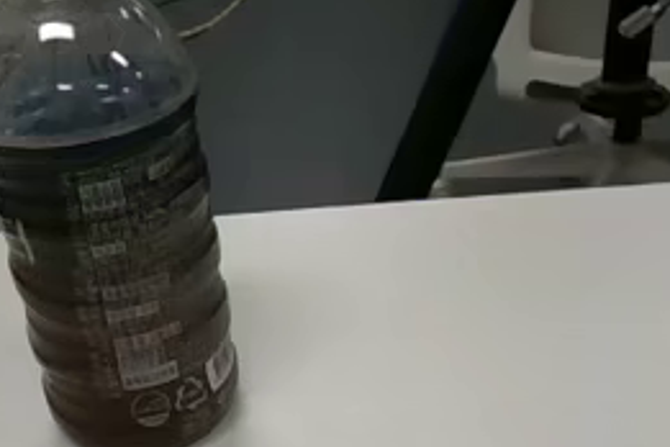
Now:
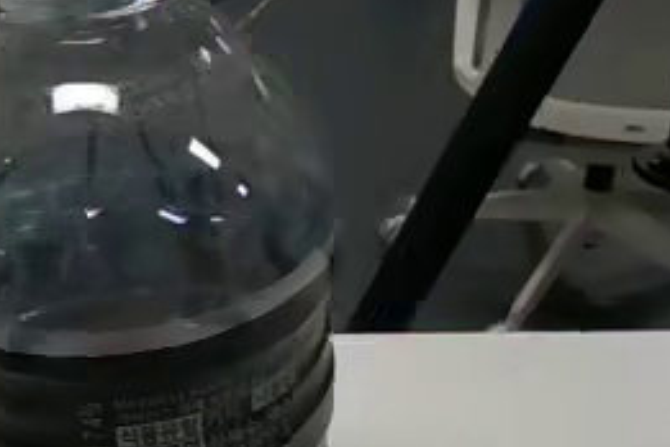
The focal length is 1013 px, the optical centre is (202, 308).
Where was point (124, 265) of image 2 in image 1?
[74, 101]
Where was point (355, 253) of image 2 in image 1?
hidden
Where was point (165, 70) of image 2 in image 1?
[89, 9]
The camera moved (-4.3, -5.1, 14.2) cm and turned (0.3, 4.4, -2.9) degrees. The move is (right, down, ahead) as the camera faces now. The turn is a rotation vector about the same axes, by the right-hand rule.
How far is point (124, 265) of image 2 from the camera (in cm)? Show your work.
Same point in image 1: (74, 101)
Lens distortion: small
Corrected for the turn = (74, 101) rotated by (-0.3, -4.4, 2.9) degrees = (5, 96)
Disparity in y = 96 − 265 = -169 px
Pixels from centre = 96 − 308 = -212 px
Depth = (focal length × move down − pixels from centre × move ahead) ÷ disparity = (1013 × (-5.1) − (-212) × 14.2) ÷ (-169) = (-5166.3 − (-3010.4)) ÷ (-169) = -2155.9 ÷ (-169) = 12.8 cm
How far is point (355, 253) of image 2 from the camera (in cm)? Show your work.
Same point in image 1: hidden, so can't triangulate
Depth by eye ≈ 200.6 cm
